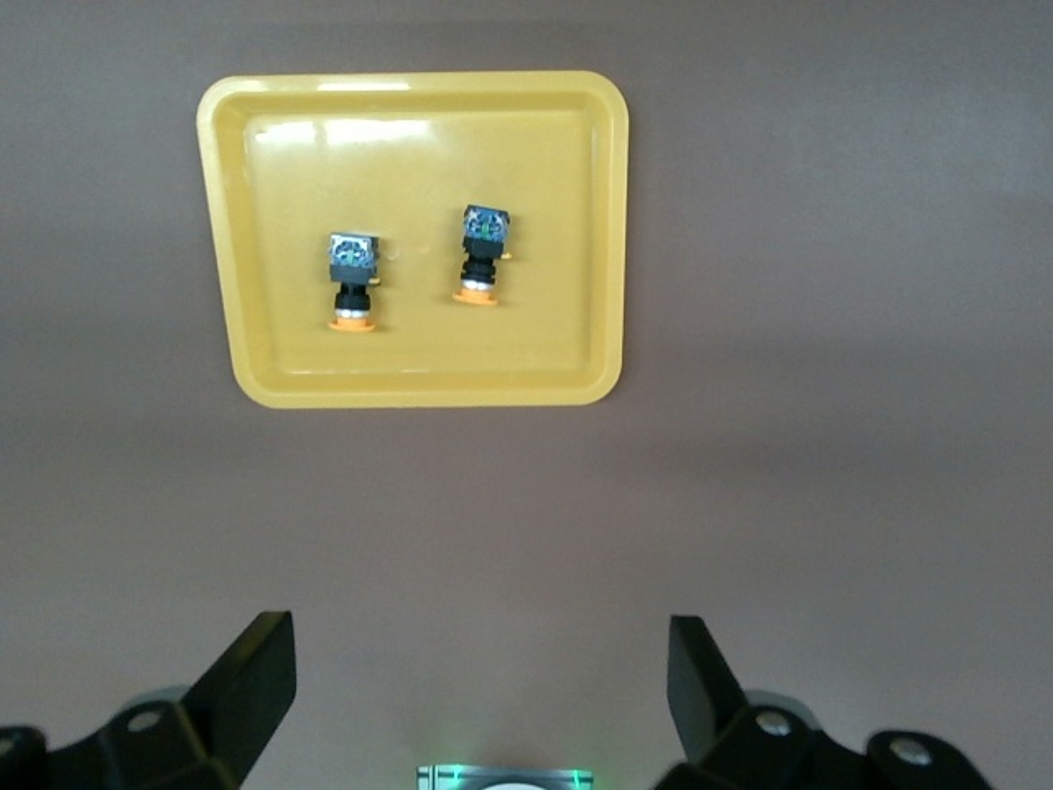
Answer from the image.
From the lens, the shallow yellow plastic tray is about 52.1 cm away.
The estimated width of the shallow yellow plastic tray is 33.2 cm.
